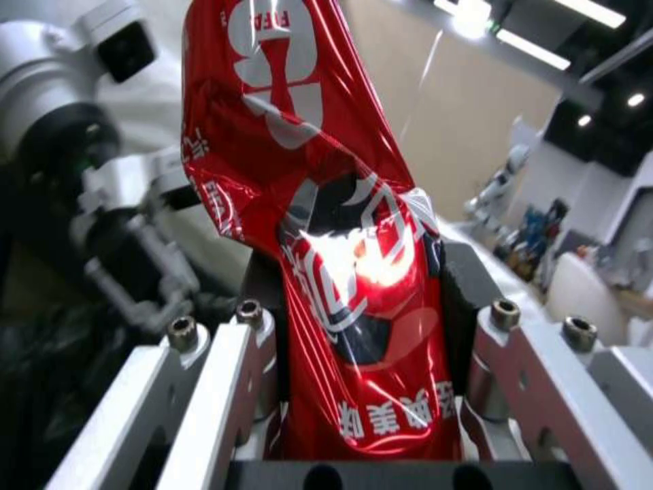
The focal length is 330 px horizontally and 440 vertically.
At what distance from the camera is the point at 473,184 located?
137.98 inches

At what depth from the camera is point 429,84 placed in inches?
142.16

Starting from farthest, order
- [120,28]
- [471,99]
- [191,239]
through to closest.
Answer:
[471,99] → [191,239] → [120,28]

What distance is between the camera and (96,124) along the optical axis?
0.247 metres

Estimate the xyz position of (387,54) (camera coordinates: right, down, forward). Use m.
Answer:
(0.666, -1.599, 3.711)

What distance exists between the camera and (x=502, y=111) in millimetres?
3437

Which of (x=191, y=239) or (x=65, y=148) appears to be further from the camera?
(x=191, y=239)

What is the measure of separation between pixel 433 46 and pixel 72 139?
3936 mm

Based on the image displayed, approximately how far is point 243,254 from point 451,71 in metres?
3.657

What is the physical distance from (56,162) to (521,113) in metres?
3.964

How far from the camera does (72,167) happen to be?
0.232m

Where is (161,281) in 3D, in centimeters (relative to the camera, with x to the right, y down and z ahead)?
(-11.7, 2.0, 23.1)

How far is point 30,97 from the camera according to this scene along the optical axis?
228mm

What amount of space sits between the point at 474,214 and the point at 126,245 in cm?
306.4

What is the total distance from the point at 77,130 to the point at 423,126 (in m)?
3.734

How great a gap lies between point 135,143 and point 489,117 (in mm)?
3664

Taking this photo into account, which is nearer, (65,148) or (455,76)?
(65,148)

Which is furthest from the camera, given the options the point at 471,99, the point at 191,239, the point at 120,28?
the point at 471,99

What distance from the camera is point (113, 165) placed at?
23.6cm

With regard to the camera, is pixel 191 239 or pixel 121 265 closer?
pixel 121 265

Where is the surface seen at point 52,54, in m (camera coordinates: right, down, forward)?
(-0.201, -0.104, 0.240)

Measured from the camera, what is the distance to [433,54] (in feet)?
11.798

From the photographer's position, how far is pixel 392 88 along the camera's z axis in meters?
3.711
